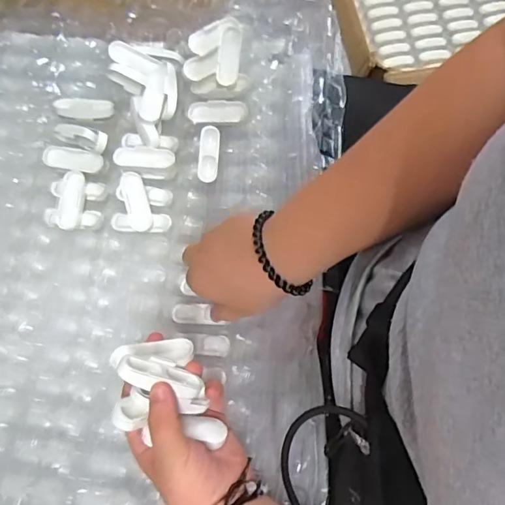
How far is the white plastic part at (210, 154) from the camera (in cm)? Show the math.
Edges: (211, 125), (206, 183)
Actual size ≈ 6.4 cm
Size in pixels = sqrt((211 - 206)^2 + (183 - 125)^2) = 58 px
Focal length ≈ 490 px
Distance = focal length * actual size / size in pixels = 490 * 6.4 / 58 = 54.1 cm
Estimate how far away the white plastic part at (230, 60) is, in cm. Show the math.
Edges: (231, 26), (225, 86)
Actual size ≈ 6.5 cm
Size in pixels = sqrt((231 - 225)^2 + (86 - 26)^2) = 60 px
Distance = focal length * actual size / size in pixels = 490 * 6.5 / 60 = 53.1 cm
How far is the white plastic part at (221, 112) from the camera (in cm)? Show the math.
Edges: (187, 112), (247, 111)
Actual size ≈ 6.6 cm
Size in pixels = sqrt((247 - 187)^2 + (112 - 111)^2) = 60 px
Distance = focal length * actual size / size in pixels = 490 * 6.6 / 60 = 53.9 cm
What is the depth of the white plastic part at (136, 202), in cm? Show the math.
Edges: (128, 172), (143, 232)
Actual size ≈ 6.7 cm
Size in pixels = sqrt((143 - 128)^2 + (232 - 172)^2) = 62 px
Distance = focal length * actual size / size in pixels = 490 * 6.7 / 62 = 53.0 cm
